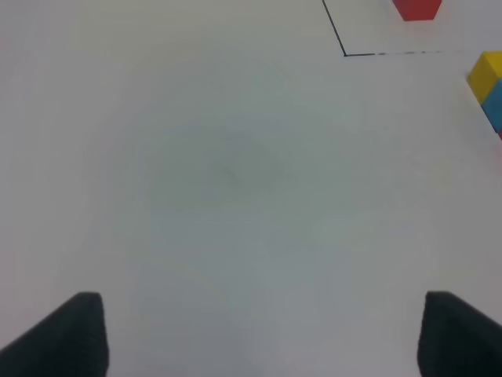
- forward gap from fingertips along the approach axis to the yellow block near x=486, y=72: 0.366 meters
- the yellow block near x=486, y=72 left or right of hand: Right
